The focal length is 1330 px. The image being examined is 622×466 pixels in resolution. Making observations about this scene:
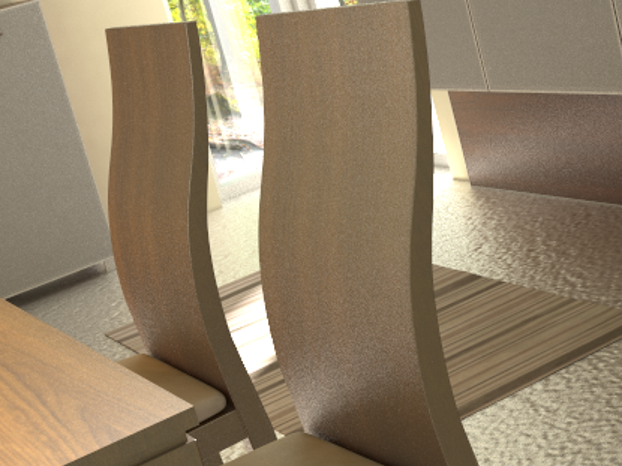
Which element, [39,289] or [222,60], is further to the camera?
[222,60]

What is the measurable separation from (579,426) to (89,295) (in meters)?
2.40

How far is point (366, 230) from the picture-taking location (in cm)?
153

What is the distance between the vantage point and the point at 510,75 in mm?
3659

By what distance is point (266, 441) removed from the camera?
206cm

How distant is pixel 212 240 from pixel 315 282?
334 centimetres

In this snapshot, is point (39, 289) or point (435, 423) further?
point (39, 289)

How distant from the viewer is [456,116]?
4.63 metres

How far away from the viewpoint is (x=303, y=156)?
5.45 ft

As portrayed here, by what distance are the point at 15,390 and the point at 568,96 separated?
303 centimetres

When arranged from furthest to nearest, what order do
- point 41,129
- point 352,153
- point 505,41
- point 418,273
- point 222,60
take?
point 222,60
point 41,129
point 505,41
point 352,153
point 418,273

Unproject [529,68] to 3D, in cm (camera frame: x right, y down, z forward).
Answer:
(59, -45, 357)

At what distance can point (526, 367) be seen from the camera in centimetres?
301

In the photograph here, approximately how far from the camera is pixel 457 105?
181 inches

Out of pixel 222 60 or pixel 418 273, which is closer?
pixel 418 273

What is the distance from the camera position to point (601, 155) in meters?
3.99

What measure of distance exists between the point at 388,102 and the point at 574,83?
204 centimetres

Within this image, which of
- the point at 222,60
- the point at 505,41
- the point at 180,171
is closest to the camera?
the point at 180,171

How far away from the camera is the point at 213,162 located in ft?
18.1

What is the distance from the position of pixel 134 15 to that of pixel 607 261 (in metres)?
2.39

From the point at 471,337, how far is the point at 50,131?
2.05m

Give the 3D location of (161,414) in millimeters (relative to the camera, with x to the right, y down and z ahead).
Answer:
(-120, 145, 1083)

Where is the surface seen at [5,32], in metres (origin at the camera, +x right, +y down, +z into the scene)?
(-1.06, -0.70, 4.62)
